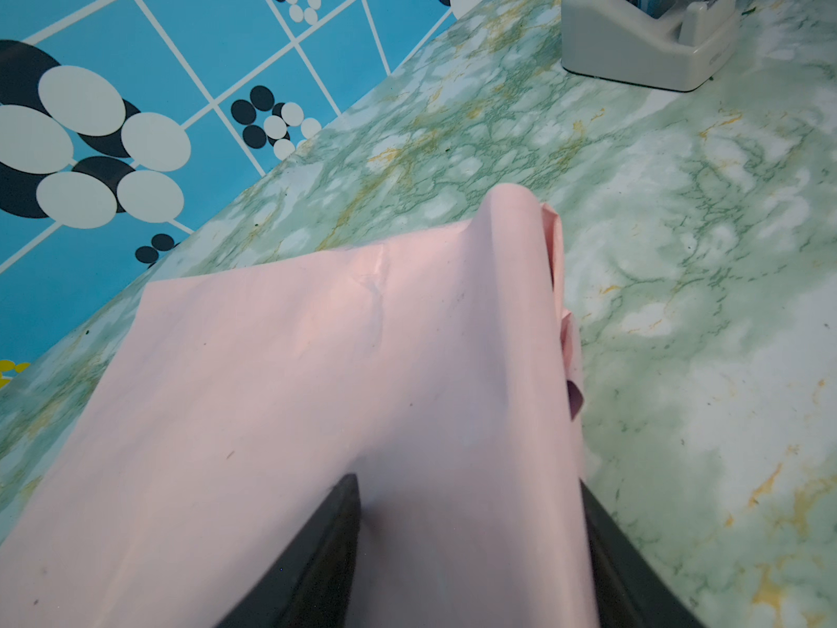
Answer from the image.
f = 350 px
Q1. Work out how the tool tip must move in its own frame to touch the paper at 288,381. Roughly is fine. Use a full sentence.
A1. The end effector reaches the paper at 288,381 with its fingertips after moving 6 cm left, 1 cm up and 4 cm forward.

